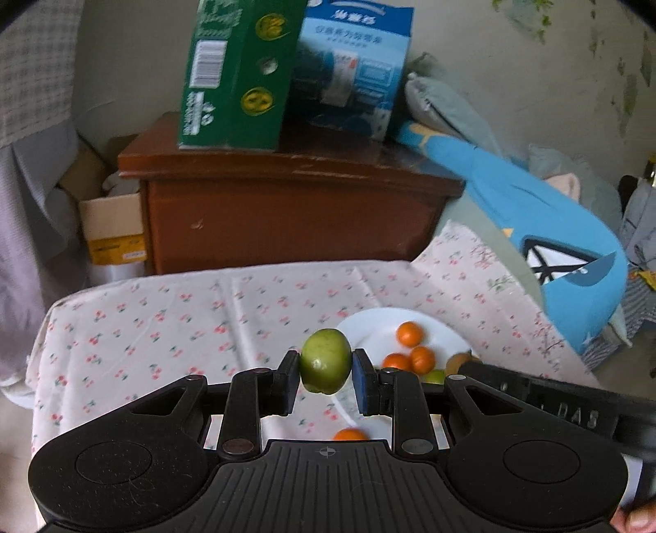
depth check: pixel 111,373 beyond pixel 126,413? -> yes
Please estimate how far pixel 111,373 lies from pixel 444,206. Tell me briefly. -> Approximately 536 mm.
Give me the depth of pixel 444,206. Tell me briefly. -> 492 mm from the camera.
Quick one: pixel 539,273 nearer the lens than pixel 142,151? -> no
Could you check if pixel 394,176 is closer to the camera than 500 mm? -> yes
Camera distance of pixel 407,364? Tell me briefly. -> It's 307 mm away.
